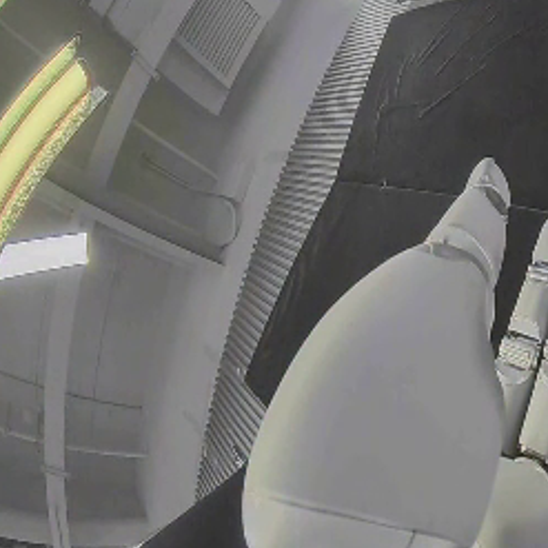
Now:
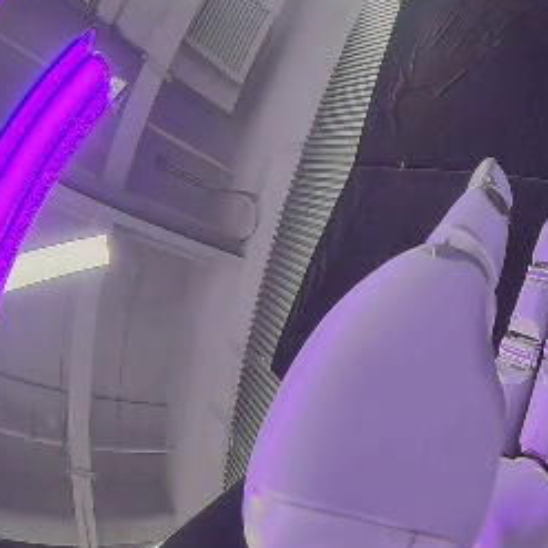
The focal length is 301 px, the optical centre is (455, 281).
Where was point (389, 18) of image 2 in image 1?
[378, 34]
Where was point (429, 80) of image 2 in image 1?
[414, 100]
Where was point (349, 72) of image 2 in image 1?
[336, 84]
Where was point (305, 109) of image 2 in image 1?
[290, 119]
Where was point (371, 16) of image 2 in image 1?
[361, 30]
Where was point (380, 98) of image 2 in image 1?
[365, 114]
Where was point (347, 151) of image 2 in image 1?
[330, 165]
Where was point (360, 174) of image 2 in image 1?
[342, 188]
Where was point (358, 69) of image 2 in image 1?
[345, 83]
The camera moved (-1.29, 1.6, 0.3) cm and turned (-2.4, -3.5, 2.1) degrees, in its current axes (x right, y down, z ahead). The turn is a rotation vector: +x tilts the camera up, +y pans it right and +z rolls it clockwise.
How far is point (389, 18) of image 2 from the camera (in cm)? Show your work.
Same point in image 1: (378, 34)
Lens distortion: too large to triangulate
Depth ≈ 123.9 cm
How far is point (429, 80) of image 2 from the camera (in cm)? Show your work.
Same point in image 1: (414, 100)
Lens distortion: too large to triangulate
Depth ≈ 99.8 cm
